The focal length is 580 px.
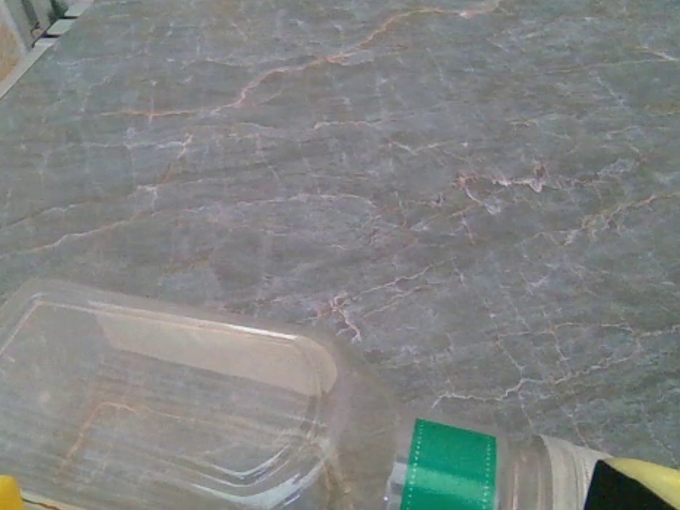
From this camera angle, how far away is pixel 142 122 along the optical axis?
30.6 cm

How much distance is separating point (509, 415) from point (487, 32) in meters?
0.253

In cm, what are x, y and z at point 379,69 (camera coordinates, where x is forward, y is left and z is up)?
(33.3, -2.2, 10.5)

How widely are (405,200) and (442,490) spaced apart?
15.3 cm

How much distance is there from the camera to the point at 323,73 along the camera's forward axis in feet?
1.089

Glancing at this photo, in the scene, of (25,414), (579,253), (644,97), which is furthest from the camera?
(644,97)

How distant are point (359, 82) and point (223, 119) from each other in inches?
3.09

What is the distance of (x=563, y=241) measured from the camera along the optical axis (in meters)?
0.237

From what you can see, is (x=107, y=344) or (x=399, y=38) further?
(x=399, y=38)

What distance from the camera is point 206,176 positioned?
0.895 feet

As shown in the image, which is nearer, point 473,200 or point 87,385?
point 87,385

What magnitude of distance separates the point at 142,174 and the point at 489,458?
21.3cm

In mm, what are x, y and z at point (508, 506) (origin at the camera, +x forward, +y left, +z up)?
(122, -35, -53)

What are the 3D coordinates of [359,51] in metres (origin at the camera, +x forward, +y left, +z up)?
(0.347, -0.011, 0.120)

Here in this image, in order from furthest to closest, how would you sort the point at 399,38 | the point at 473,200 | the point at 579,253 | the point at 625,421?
the point at 399,38 → the point at 473,200 → the point at 579,253 → the point at 625,421

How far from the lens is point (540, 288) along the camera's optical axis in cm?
22.1

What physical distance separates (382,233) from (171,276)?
0.291 feet

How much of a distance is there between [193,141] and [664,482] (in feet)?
0.848

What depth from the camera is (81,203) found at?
26.2 cm

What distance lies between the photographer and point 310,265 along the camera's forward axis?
232 mm

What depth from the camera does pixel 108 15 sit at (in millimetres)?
398

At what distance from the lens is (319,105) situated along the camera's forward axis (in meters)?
0.310

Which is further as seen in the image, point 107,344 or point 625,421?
point 625,421
